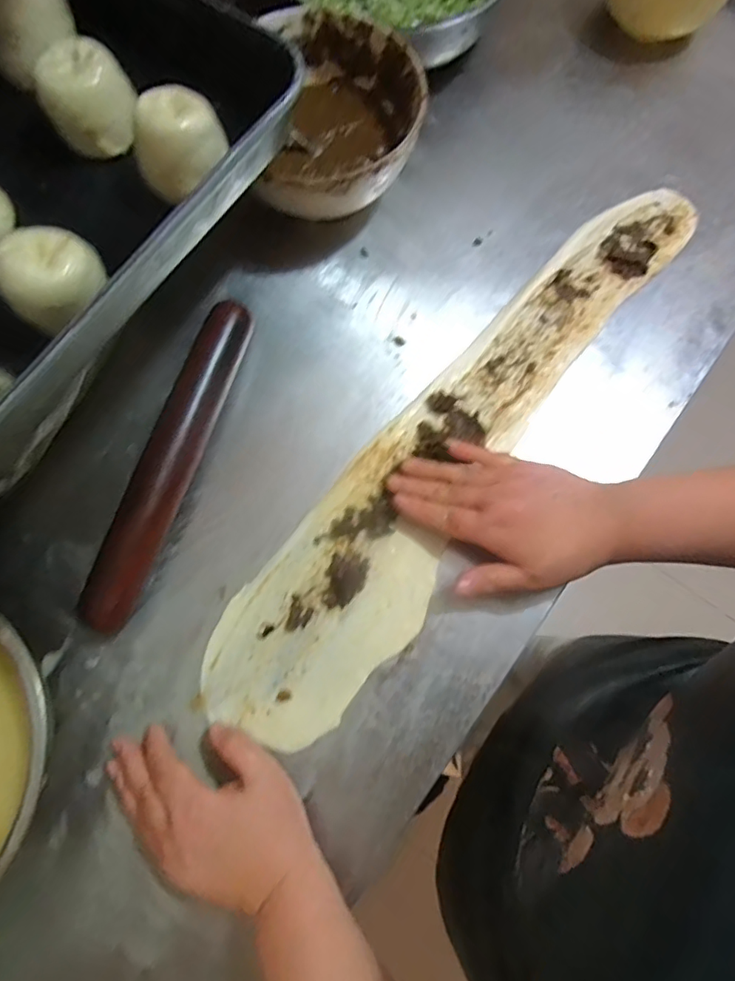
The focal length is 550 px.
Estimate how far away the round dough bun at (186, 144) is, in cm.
35.9
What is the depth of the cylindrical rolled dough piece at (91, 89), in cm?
37.1
